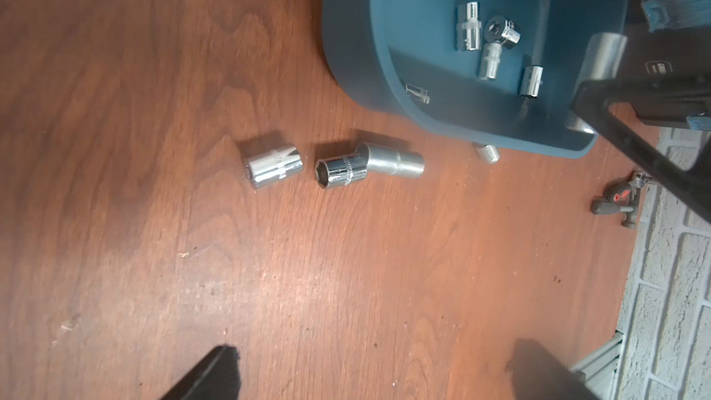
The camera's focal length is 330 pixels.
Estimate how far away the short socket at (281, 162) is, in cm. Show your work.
Physical size ~ 2.6 cm
Edge pixels: (248, 175), (300, 156)
Size in pixels = sqrt((300 - 248)**2 + (175 - 156)**2) = 55 px
Distance from the camera = focal length * physical size / size in pixels = 330 * 2.6 / 55 = 15.6 cm
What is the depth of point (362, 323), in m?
0.231
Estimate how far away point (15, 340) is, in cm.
12.3
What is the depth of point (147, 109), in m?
0.138
